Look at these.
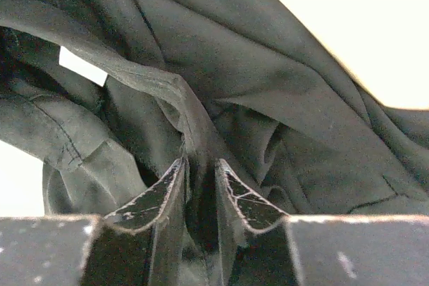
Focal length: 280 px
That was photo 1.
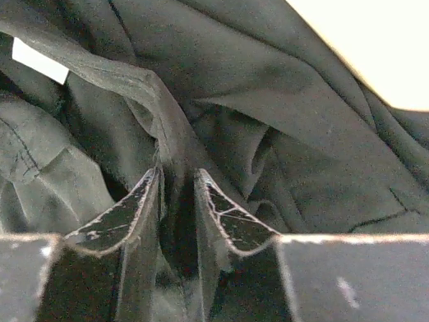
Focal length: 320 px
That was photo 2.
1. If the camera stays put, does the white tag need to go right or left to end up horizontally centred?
right
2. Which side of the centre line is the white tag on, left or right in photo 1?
left
